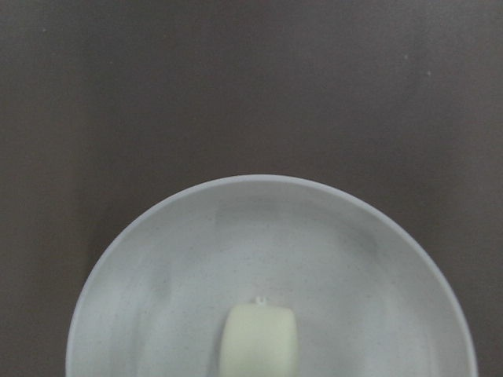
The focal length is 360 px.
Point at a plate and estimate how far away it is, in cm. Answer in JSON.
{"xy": [294, 241], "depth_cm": 19.4}
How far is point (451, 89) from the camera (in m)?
0.19
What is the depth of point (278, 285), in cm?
19.6
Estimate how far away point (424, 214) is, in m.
0.19
